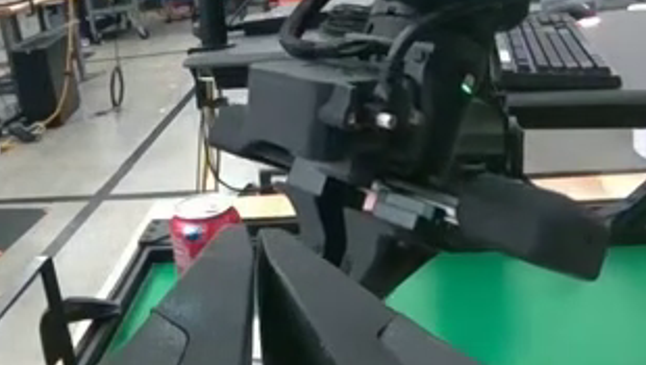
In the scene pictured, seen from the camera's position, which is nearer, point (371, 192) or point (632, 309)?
point (371, 192)

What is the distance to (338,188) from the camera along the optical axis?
1.045 ft

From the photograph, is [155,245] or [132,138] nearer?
[155,245]

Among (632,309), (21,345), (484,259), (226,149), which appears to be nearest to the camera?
(226,149)

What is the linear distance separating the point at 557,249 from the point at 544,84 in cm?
80.9

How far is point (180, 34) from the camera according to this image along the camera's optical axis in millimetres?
6042

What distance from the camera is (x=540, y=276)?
696 millimetres

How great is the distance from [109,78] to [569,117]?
4635 millimetres

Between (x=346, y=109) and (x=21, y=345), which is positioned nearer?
(x=346, y=109)

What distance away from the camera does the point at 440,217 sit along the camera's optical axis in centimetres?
29.6

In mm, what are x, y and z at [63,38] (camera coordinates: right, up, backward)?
(-1852, 1029, -4555)

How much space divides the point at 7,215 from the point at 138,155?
84.6cm

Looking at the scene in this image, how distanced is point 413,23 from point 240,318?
0.731 ft

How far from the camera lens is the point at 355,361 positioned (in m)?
0.067

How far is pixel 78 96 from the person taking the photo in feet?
15.474

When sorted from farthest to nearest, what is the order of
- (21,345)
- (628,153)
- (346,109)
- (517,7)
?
(628,153) → (21,345) → (517,7) → (346,109)

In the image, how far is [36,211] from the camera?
306.5cm

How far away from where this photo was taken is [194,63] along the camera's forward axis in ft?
3.811

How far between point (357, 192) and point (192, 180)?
3050 millimetres

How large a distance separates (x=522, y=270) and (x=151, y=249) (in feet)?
1.293

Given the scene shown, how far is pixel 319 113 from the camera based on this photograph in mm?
256

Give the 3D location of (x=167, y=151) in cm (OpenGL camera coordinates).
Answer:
(-86.8, 17.3, -369.4)

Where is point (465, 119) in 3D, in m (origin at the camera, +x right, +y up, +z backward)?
(0.061, 0.028, -0.316)
